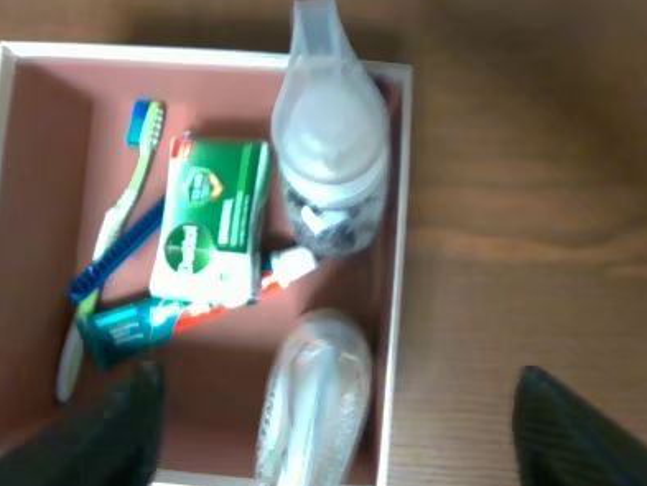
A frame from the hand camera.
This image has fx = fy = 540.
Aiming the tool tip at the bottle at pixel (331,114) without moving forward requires zero centimetres to the left and three centimetres up.
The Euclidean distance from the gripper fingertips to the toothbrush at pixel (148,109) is twenty-seven centimetres.
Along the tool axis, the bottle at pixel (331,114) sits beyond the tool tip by nine centimetres.
